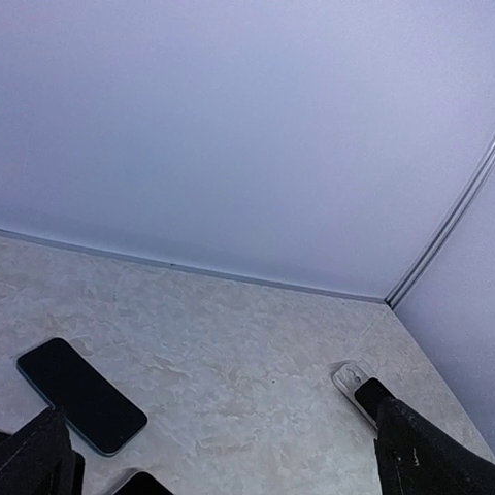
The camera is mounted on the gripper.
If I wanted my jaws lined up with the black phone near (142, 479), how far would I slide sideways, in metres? 0.07 metres left, roughly.
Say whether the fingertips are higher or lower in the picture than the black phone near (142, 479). In the picture, the fingertips appear higher than the black phone near (142, 479).
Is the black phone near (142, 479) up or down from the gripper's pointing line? Go down.
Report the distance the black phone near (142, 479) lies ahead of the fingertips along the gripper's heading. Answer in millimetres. 104 millimetres.
